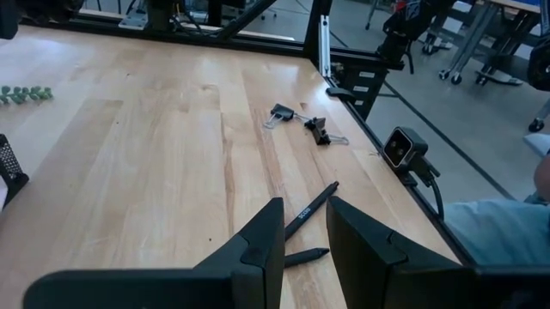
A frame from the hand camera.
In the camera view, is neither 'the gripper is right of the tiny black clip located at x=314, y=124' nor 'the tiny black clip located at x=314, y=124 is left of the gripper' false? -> no
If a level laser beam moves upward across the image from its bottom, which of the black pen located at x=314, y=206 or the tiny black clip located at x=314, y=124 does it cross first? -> the black pen
